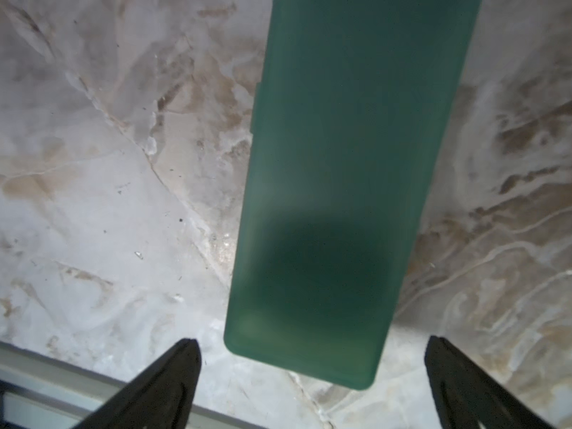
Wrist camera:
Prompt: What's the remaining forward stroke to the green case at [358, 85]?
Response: About 0.032 meters

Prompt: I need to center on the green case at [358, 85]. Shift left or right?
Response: Right

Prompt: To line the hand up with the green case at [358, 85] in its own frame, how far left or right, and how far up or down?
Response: Right by 0.015 meters; up by 0.087 meters

